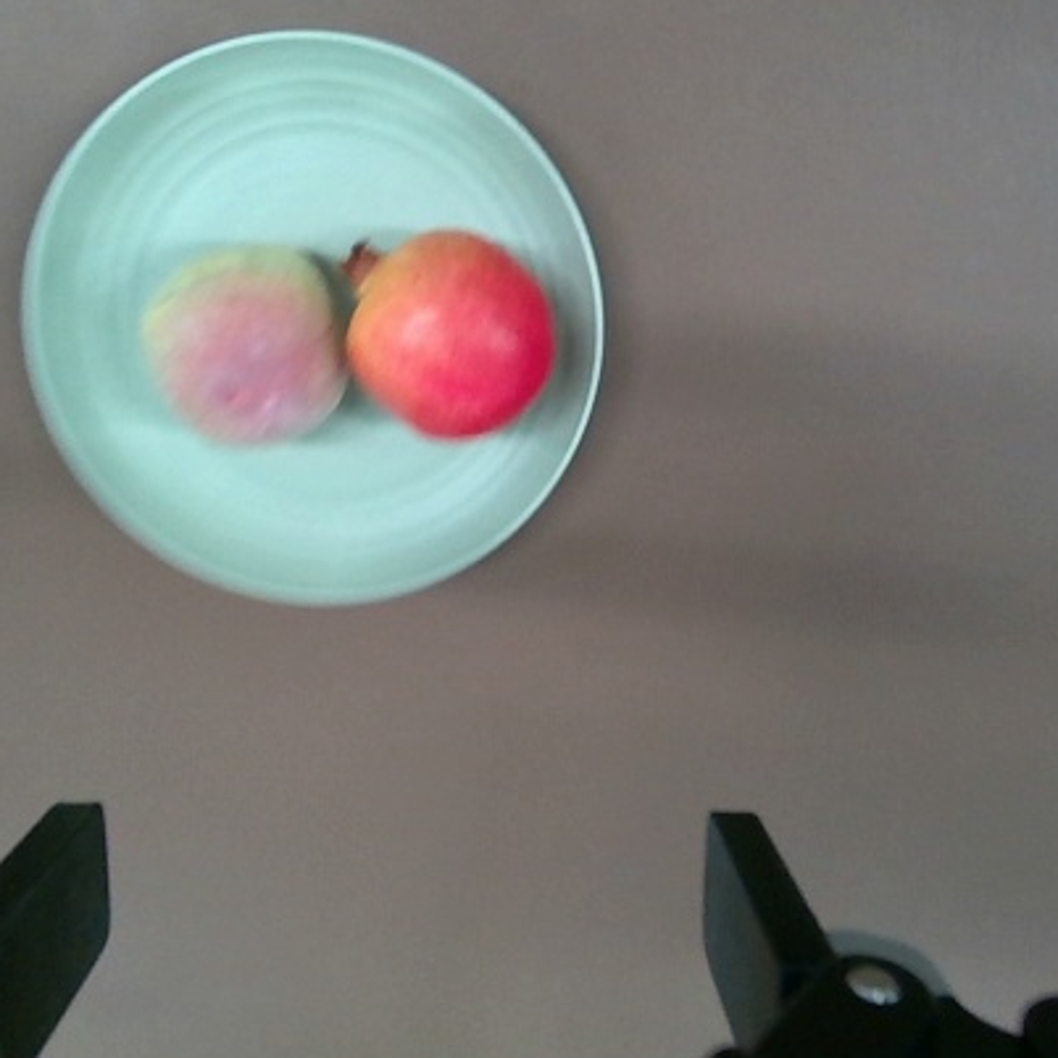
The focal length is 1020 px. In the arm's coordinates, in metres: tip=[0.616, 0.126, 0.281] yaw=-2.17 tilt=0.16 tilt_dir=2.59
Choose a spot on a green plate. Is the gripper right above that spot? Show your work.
Green plate: pixel (319, 140)
Going straight down, the gripper lands at: (445, 418)
Error right in the image ≈ -0.047 m
Error up in the image ≈ 0.115 m
Image right, in the arm's axes = (cos(yaw), sin(yaw)) = (cos(-2.17), sin(-2.17)) = (-0.564, -0.826)
Image up, in the arm's axes = (-sin(yaw), cos(yaw)) = (0.826, -0.564)
Move = error right × image right + error up × image up = -0.047 × (-0.564, -0.826) + 0.115 × (0.826, -0.564) = (0.121, -0.026) m
Goal = tip + move = (0.616, 0.126) + (0.121, -0.026) = (0.737, 0.100) m
Length of the move = √(0.121² + (-0.026)²) = 0.124 m
Lined up (within 0.02 m)? 0.124 ≥ 0.02, so no
